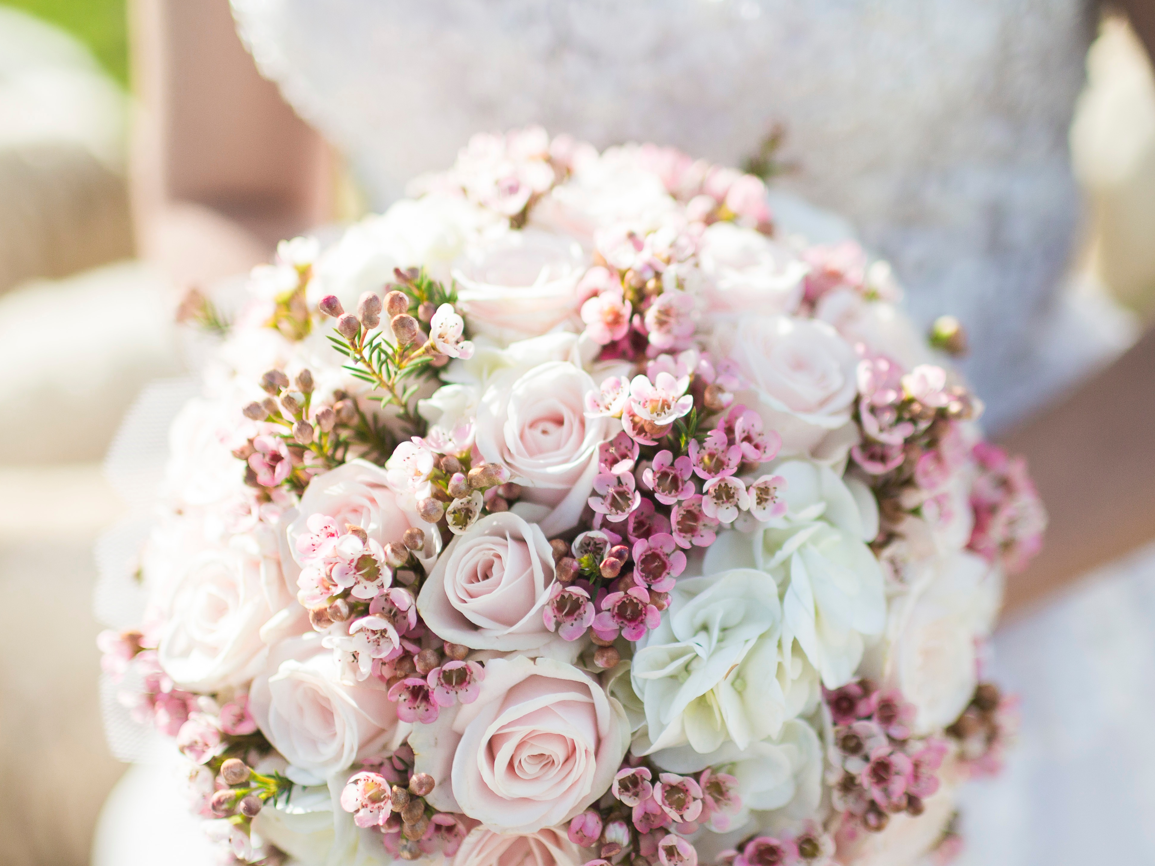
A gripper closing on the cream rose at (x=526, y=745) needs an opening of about 5.3 cm.
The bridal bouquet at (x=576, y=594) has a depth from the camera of 34.0 cm.
